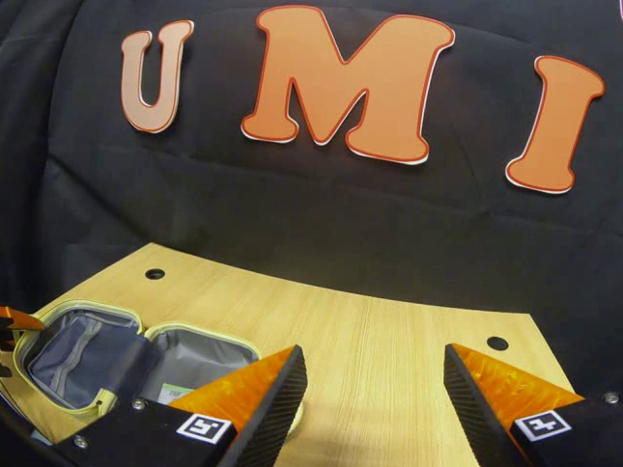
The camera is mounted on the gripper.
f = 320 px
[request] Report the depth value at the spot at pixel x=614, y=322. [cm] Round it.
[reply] 53 centimeters.
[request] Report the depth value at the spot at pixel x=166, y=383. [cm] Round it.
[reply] 42 centimeters.
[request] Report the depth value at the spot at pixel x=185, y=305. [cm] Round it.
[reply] 63 centimeters.
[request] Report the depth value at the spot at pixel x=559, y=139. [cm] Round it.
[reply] 40 centimeters.
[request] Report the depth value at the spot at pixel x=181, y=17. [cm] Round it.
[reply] 49 centimeters.
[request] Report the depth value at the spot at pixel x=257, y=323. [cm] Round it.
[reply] 61 centimeters.
